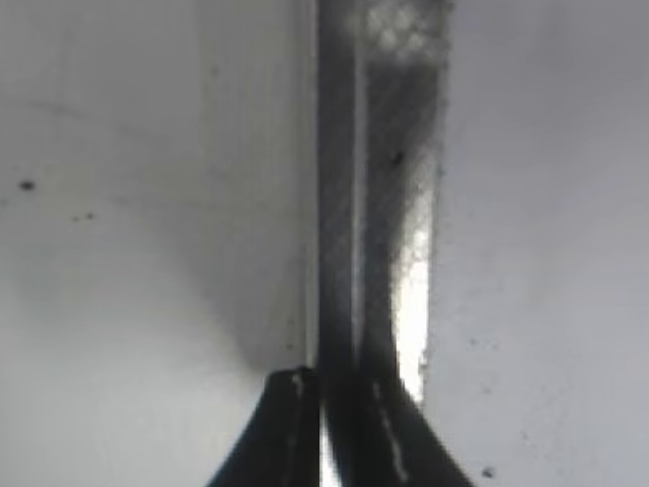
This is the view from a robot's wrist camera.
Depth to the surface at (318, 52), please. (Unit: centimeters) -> Close to 10.0 cm.
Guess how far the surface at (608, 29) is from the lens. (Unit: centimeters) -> Somewhere near 10.0 cm.
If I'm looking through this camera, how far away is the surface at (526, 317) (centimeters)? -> Its depth is about 11.9 cm.
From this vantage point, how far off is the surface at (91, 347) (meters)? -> Estimated at 0.117 m.
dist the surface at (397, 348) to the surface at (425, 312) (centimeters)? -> My estimate is 0.7 cm.
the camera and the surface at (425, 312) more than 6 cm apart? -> Yes.
